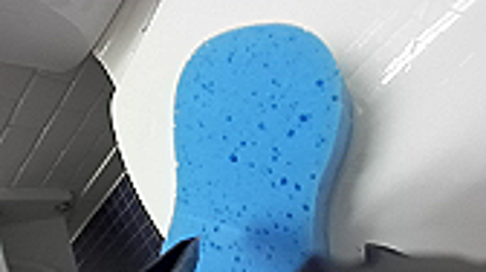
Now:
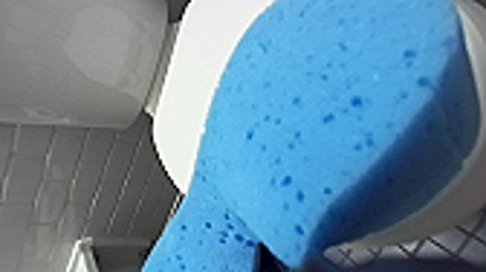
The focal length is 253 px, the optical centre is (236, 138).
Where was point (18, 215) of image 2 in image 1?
out of view
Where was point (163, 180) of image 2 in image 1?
[98, 132]
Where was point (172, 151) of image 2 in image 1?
[139, 151]
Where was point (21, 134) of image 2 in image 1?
out of view
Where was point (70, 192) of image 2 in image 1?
out of view
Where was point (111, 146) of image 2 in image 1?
[28, 81]
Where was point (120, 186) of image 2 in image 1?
[38, 134]
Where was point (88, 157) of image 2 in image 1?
out of view
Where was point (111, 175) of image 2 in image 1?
[24, 118]
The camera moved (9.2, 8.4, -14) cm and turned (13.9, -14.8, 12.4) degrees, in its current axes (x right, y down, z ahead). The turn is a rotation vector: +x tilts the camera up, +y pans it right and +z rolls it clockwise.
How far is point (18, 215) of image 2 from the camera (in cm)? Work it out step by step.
Same point in image 1: out of view, so can't triangulate
Depth ≈ 72.7 cm
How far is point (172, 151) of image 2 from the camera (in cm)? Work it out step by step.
Same point in image 1: (139, 151)
Lens distortion: small
With the camera's turn undone = (139, 151) rotated by (-13.9, 14.8, -12.4) degrees = (217, 225)
Parallax in y = 225 − 151 = 74 px
Pixels from centre = 225 − 138 = 87 px
Depth = (focal length × move down − pixels from centre × move ahead) / parallax = (253 × 8.4 − 87 × (-14)) / 74 = (2125.2 − (-1218)) / 74 = 3343.2 / 74 = 45.2 cm
